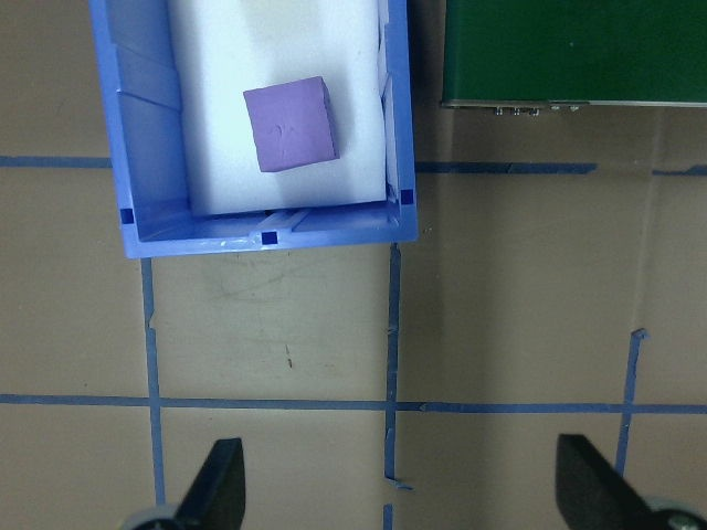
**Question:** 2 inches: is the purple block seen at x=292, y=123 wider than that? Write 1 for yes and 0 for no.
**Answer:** 1

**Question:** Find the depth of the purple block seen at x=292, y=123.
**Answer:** 40.2 centimetres.

